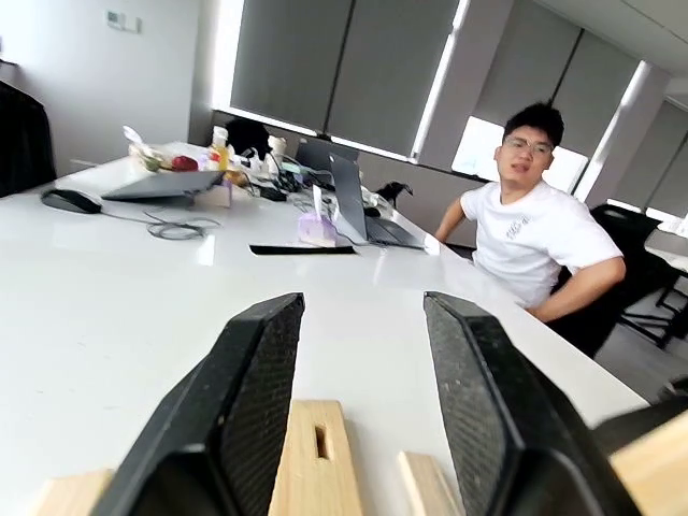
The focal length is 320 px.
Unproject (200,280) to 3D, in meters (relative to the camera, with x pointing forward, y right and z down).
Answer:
(0.538, -0.256, 0.000)

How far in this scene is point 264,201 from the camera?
1.168m

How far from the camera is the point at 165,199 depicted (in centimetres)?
87.9

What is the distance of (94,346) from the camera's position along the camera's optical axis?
35.1 cm

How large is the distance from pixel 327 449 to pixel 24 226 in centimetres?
64.6

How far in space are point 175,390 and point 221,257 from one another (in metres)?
0.628

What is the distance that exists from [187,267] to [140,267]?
0.225 ft

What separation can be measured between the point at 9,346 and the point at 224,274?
0.292 m

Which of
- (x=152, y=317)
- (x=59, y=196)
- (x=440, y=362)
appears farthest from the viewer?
(x=59, y=196)

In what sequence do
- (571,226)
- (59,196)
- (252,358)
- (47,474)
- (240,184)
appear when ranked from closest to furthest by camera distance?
(252,358), (47,474), (59,196), (571,226), (240,184)

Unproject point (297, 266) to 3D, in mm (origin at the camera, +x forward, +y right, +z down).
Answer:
(704, -126, -30)

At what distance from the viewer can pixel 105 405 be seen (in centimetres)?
29.2

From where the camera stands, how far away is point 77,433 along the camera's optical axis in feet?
0.865

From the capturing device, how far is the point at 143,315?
1.380ft

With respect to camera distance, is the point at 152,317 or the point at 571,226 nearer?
the point at 152,317

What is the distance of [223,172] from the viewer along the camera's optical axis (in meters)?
1.004

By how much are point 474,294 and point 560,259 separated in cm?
42.0

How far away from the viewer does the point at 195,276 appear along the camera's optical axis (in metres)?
0.545

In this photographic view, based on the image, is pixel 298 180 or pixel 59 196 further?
pixel 298 180

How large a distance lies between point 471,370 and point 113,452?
1.027 feet

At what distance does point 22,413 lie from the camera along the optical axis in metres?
0.265

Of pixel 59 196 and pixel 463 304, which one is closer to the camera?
pixel 463 304

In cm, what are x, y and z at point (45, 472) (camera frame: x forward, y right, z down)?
(23.1, -22.4, 13.9)
